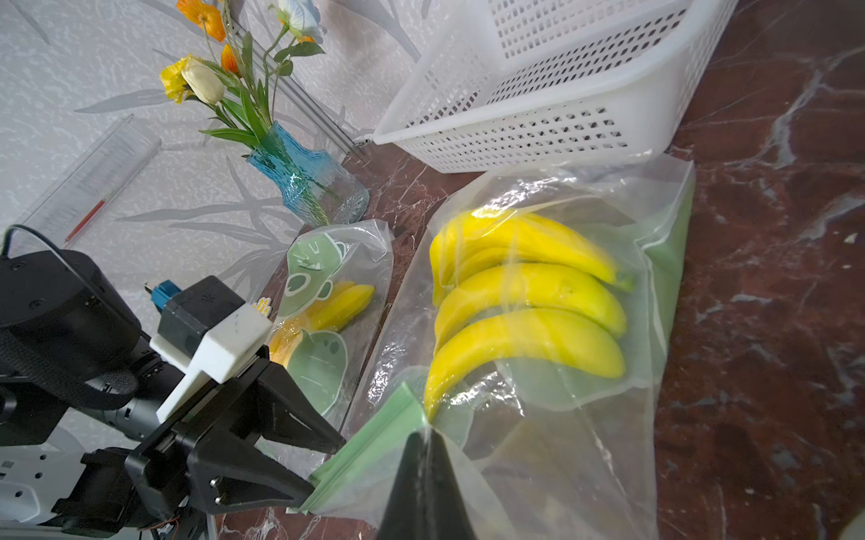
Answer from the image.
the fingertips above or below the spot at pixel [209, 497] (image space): above
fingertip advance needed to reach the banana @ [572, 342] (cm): 8.3
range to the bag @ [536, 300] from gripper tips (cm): 13.6
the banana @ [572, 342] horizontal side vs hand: right
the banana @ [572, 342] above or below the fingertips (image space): above
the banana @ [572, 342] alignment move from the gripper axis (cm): right by 8.8, then down by 2.8
